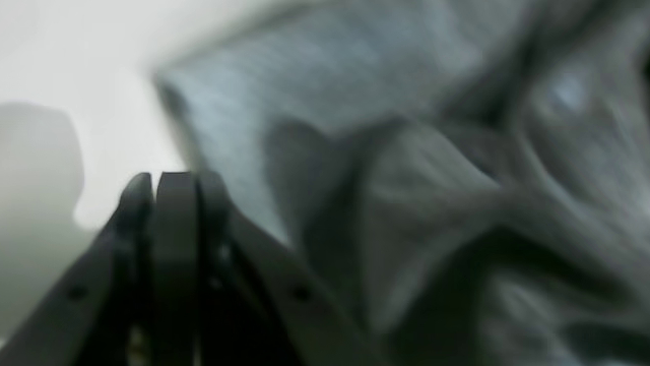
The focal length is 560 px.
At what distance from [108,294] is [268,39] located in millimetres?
120

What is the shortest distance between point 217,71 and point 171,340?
0.351 ft

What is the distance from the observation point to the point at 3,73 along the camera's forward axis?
0.151 m

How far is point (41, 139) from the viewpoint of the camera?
0.158 meters

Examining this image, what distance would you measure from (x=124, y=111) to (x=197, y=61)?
2.7 centimetres

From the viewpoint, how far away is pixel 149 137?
0.172 m

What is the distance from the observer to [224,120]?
0.174m

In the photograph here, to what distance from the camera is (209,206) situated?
0.097m

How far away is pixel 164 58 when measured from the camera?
17.0cm

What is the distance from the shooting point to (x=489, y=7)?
8.00 inches

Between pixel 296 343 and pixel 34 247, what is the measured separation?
0.128m

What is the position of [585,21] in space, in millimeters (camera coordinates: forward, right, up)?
(214, 86, 53)

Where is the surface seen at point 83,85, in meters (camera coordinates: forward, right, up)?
(0.161, -0.072, 0.029)

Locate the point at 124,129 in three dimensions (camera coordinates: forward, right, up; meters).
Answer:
(0.168, -0.063, 0.017)

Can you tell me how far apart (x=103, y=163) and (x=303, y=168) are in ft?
0.206

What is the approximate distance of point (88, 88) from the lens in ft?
0.531

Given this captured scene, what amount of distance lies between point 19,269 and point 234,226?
0.349 ft

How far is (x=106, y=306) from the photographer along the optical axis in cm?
7.5
